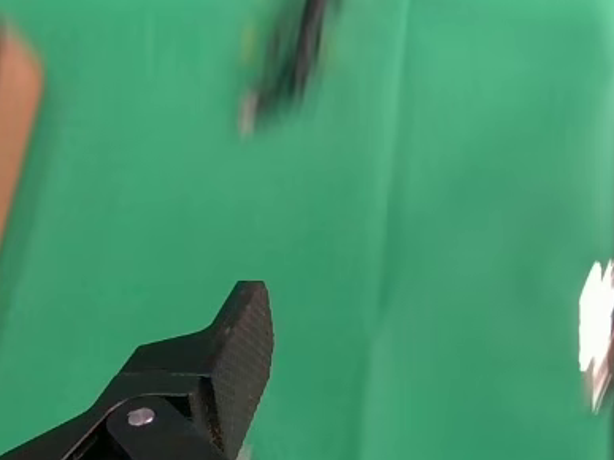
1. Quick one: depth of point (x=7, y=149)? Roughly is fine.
Somewhere near 47 centimeters.
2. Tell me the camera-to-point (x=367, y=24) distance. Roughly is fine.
The camera is 49 centimeters from point (x=367, y=24).
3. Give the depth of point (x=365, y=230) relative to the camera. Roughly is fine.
44 centimeters, roughly.
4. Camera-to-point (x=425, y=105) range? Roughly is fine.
Its depth is about 46 centimeters.
